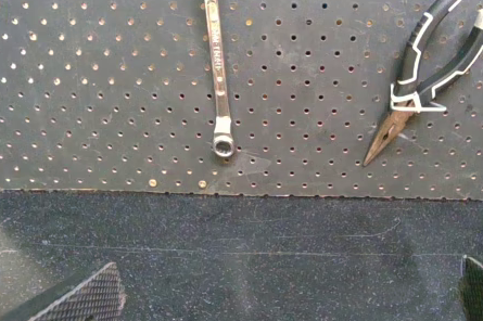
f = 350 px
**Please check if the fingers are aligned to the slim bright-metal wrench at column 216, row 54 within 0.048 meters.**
Nope.

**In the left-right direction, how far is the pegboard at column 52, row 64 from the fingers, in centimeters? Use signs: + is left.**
23.0

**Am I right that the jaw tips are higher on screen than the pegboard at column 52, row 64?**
Nope.

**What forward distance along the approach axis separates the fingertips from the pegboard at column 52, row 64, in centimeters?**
24.2

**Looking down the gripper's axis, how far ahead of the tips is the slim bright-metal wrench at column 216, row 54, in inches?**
9.2

